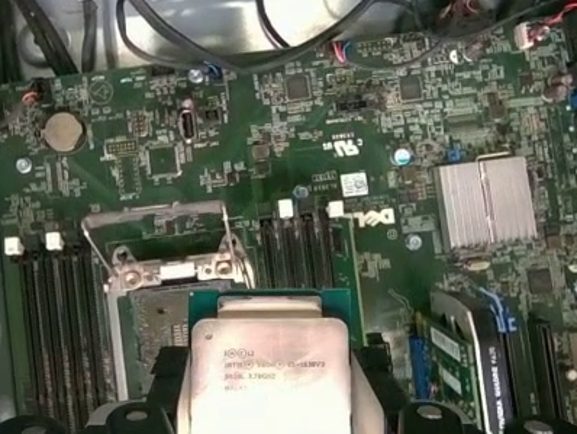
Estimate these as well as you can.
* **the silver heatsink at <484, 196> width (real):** 0.046 m
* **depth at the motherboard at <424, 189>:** 0.295 m
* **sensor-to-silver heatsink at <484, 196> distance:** 0.285 m
